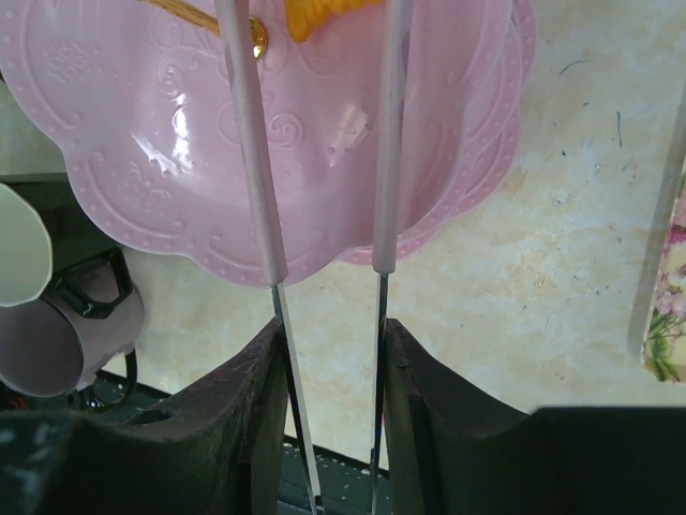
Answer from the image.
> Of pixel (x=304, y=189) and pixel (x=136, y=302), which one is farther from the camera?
pixel (x=136, y=302)
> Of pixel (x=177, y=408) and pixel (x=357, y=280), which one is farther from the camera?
pixel (x=357, y=280)
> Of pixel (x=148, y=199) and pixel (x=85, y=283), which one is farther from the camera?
pixel (x=85, y=283)
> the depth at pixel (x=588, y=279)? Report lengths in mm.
around 346 mm
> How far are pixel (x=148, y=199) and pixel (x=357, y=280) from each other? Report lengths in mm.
around 231 mm
